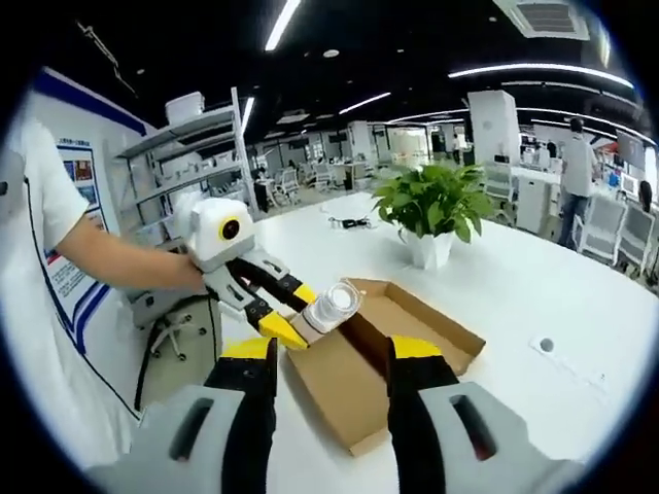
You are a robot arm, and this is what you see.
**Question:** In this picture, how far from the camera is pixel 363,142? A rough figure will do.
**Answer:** 603 cm

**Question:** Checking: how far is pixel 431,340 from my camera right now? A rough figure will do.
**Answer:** 37 cm

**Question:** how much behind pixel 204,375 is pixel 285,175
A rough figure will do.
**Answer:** 426 cm

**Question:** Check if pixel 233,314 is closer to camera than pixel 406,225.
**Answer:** yes

